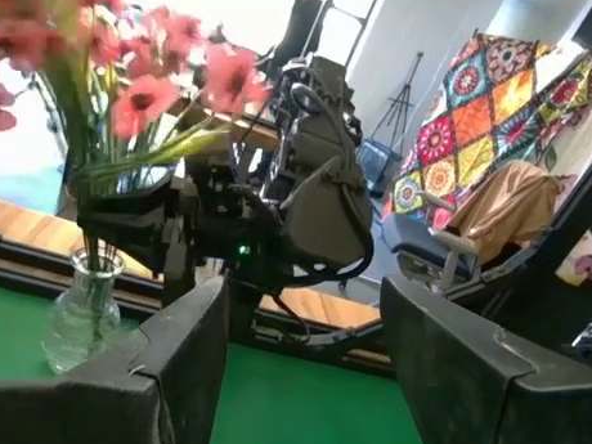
Is the camera closer to the spot at pixel (418,165) than to the spot at pixel (234,247)? Return a boolean. -> False
What's the camera-distance offset of the spot at pixel (22,283) beyond the spot at pixel (71,22)? Report lengths in millimeters. -> 213
For the spot at pixel (13,43) and the spot at pixel (557,88), whose distance to the camera is larger? -> spot at pixel (557,88)
Range to the spot at pixel (591,198)? Report lengths in millimeters. -> 540
